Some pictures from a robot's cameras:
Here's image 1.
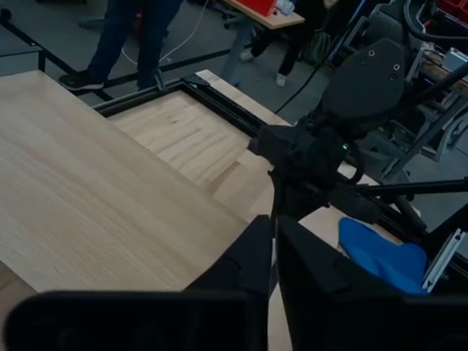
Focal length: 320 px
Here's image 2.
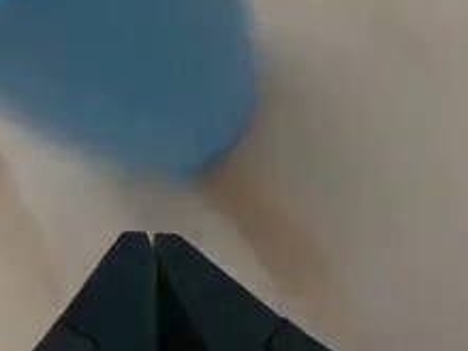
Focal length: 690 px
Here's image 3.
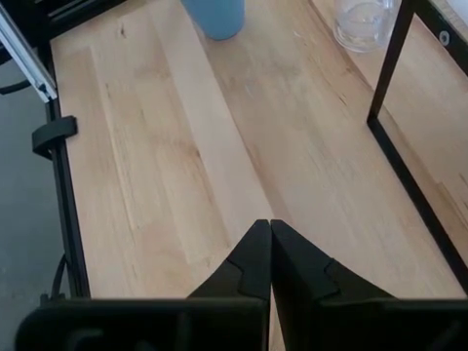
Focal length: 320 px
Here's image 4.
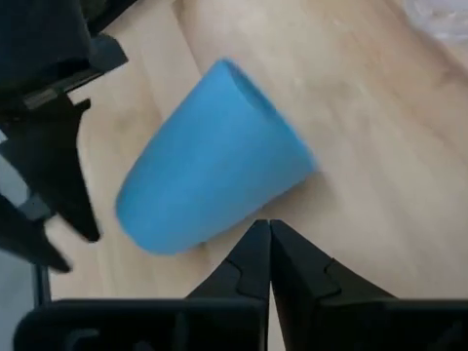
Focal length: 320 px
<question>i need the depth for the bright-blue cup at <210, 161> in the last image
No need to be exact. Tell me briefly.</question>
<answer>Maybe 14 centimeters.</answer>
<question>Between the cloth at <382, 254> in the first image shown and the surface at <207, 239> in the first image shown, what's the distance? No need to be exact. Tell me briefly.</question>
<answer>Roughly 49 centimeters.</answer>
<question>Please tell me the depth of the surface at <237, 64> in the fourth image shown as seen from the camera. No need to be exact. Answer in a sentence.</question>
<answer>The surface at <237, 64> in the fourth image shown sits about 24 centimeters away.</answer>
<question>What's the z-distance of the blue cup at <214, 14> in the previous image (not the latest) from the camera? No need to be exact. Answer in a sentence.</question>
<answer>The blue cup at <214, 14> in the previous image (not the latest) sits about 33 centimeters away.</answer>
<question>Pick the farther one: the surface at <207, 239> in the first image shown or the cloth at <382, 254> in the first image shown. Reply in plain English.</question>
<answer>The cloth at <382, 254> in the first image shown, I'd say.</answer>
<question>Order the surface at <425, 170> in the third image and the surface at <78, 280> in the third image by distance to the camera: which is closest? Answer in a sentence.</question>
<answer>I'd say the surface at <425, 170> in the third image.</answer>
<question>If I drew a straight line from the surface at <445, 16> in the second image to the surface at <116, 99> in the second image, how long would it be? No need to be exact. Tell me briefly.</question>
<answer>Straight line: 9 centimeters.</answer>
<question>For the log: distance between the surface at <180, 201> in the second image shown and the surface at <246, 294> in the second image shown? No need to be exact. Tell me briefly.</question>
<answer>Just about 11 centimeters.</answer>
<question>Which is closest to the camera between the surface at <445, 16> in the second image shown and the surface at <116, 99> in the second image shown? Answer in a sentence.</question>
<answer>The surface at <116, 99> in the second image shown is in front.</answer>
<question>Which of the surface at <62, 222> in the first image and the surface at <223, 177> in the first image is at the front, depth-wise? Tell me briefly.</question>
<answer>The surface at <62, 222> in the first image.</answer>
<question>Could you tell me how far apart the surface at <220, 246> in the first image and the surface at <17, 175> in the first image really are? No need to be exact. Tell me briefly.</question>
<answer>roughly 21 centimeters</answer>
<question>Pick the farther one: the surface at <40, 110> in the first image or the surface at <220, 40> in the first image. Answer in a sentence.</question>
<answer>The surface at <220, 40> in the first image, it's more distant.</answer>
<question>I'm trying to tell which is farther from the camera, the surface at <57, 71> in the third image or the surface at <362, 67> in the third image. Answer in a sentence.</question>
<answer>The surface at <57, 71> in the third image is more distant.</answer>
